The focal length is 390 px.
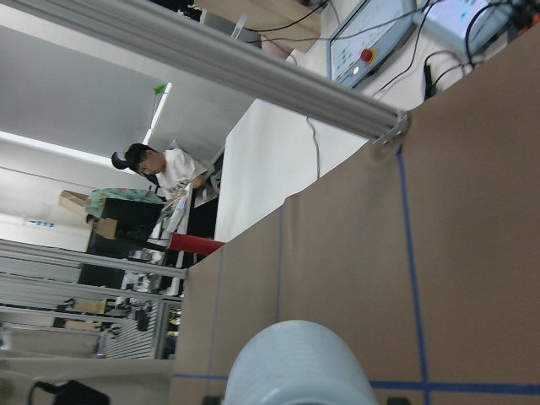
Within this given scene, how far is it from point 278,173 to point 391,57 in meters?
0.529

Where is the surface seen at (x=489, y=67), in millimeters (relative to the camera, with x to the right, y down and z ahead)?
(291, -178, 518)

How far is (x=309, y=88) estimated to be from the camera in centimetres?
54.5

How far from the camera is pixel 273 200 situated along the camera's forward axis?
4.191 ft

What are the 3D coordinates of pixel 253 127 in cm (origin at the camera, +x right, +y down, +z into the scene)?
(-7.3, -30.5, 161.8)

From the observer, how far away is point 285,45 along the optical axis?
1.284m

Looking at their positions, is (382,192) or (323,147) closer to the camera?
(382,192)

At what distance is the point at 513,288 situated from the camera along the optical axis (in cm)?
42.8

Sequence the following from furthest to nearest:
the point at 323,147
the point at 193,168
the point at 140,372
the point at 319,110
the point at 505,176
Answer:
1. the point at 193,168
2. the point at 140,372
3. the point at 323,147
4. the point at 319,110
5. the point at 505,176

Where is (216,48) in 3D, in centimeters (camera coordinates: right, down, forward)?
(-6.9, -19.2, 49.0)

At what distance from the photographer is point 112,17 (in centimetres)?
45.5

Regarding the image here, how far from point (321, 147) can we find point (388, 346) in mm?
626

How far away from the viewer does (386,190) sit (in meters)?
0.648

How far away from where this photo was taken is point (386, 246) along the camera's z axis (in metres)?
0.618

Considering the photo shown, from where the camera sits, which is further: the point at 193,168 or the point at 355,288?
the point at 193,168

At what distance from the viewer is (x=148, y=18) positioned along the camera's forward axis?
0.462 meters

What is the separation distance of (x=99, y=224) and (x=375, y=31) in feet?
6.346

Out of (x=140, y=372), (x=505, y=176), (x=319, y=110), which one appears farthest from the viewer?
(x=140, y=372)

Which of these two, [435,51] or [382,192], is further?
[435,51]

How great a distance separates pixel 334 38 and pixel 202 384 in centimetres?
108.6

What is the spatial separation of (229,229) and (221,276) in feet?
1.179

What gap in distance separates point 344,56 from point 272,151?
1.483ft

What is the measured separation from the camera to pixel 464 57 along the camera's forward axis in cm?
67.1
